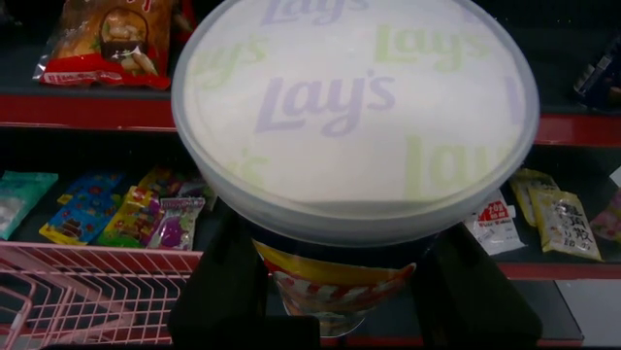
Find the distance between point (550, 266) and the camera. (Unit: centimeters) 74.2cm.
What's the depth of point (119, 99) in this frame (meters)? 0.398m.
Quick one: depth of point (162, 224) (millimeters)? 729mm.
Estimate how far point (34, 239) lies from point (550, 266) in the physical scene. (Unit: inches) 47.9in.
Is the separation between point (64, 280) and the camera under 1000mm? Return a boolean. True
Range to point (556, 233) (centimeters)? 76.4cm.
